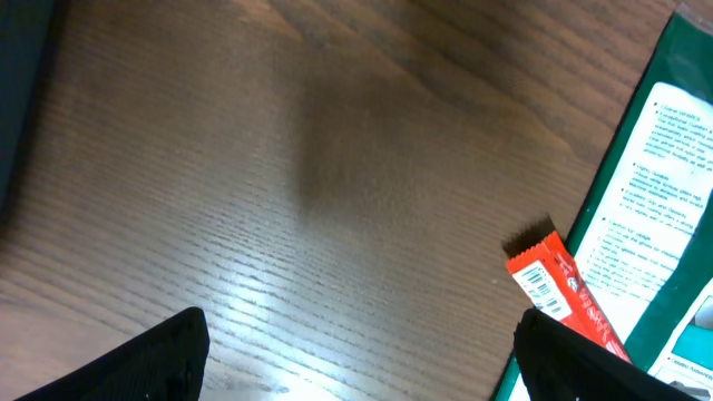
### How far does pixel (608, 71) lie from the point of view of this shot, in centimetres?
It's 19.7 centimetres away.

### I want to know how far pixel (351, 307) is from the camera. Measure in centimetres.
Roughly 20.3 centimetres.

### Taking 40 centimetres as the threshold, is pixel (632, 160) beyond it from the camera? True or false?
False.

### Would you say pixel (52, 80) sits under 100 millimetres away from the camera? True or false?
False.

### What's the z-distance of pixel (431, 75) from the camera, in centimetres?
Its depth is about 19.2 centimetres.

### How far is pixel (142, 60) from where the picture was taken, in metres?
That's 0.183 metres.

